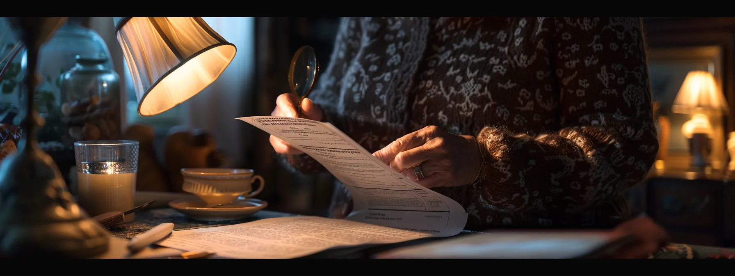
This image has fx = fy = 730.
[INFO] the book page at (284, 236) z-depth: 849 mm
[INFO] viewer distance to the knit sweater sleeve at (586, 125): 1044 mm
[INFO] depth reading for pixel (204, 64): 985 mm
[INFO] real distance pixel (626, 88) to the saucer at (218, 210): 599 mm
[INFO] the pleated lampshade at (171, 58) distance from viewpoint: 870 mm
